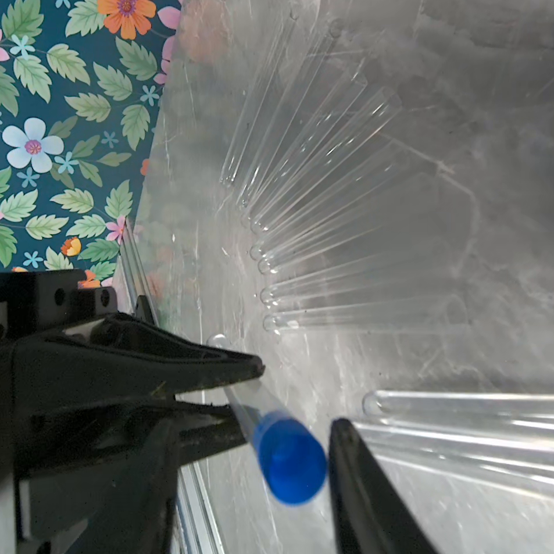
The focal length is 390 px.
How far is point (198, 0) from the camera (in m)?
0.515
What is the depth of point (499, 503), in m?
0.147
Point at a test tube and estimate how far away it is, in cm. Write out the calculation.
Position in the image: (290, 456)
Endpoints: (254, 450), (305, 426)
Size in pixels = √((305 − 254)² + (450 − 426)²) = 56 px
True size ≈ 1.4 cm
Distance from the camera = focal length × true size ÷ size in pixels = 390 × 1.4 ÷ 56 = 9.8 cm
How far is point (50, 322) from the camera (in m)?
0.159
